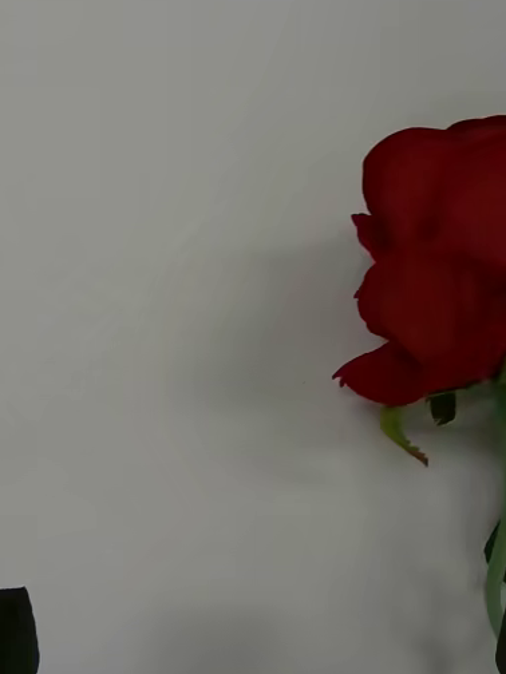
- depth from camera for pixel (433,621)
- around 0.163 metres
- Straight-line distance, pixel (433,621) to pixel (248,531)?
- around 0.065 metres
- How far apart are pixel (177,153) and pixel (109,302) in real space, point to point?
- around 0.057 metres
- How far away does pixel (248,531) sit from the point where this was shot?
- around 0.170 metres
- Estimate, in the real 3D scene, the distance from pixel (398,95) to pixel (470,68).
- around 0.027 metres
